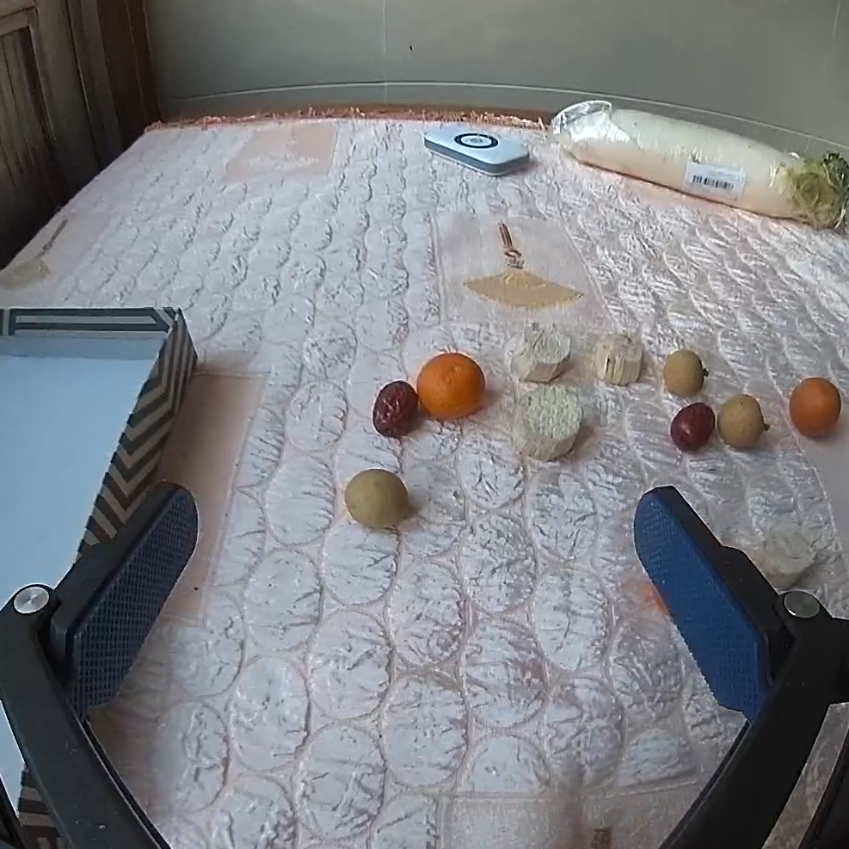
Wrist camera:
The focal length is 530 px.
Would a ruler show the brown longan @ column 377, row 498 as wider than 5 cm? no
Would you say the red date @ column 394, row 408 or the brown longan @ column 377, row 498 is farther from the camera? red date
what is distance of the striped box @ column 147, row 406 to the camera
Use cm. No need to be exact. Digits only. 21
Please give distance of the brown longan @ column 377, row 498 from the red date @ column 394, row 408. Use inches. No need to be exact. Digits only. 2
